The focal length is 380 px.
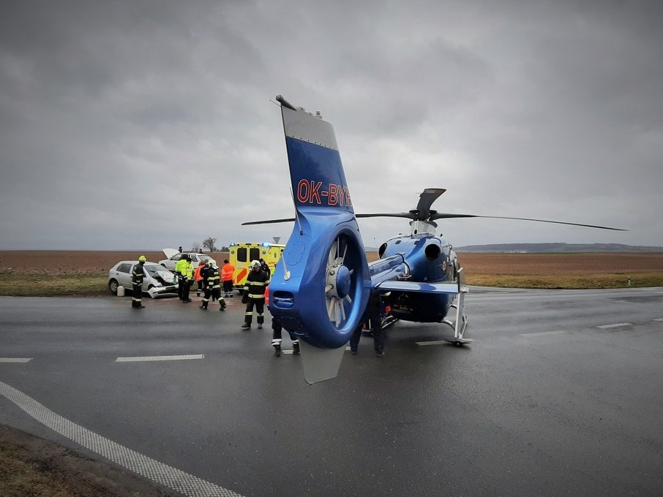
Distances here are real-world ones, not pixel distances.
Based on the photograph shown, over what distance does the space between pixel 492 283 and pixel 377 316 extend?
20.8m

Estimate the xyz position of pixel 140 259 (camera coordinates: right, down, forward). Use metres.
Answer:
(-7.06, 0.43, 14.14)

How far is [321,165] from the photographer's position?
4.19m

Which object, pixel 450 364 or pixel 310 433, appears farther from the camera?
pixel 450 364

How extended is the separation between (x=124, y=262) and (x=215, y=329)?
31.6 feet

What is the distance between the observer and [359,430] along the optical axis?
13.8ft

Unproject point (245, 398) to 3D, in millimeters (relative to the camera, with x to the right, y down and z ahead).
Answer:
(-1153, 2026, 5074)

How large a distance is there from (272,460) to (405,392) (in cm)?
243

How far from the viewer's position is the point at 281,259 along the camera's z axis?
371 cm

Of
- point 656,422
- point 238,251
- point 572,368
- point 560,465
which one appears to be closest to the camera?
point 560,465

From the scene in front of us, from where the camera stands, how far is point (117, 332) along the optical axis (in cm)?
890

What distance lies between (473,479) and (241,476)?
2087 millimetres

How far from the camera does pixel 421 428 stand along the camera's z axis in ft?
14.1

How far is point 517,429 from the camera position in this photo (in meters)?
4.34

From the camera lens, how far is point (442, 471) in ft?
11.3

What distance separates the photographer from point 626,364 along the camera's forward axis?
7.09 meters

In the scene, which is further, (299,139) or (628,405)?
(628,405)

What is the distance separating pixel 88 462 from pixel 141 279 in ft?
31.6

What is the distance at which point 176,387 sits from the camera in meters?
5.47

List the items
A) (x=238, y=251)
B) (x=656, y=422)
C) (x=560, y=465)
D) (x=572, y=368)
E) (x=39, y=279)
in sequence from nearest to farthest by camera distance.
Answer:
(x=560, y=465) < (x=656, y=422) < (x=572, y=368) < (x=238, y=251) < (x=39, y=279)

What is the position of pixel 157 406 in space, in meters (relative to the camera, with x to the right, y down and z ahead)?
(-2.18, 2.00, 4.77)

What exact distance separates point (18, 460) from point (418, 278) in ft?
21.7

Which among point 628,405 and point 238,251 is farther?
point 238,251
